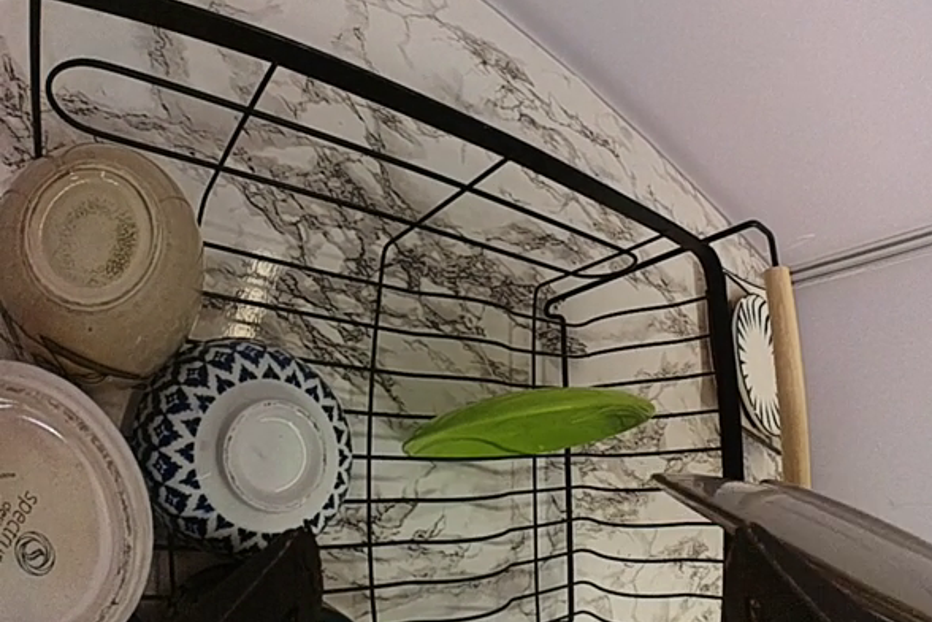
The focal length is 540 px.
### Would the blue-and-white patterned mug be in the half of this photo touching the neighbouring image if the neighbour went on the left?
yes

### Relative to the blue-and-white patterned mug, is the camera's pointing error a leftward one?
no

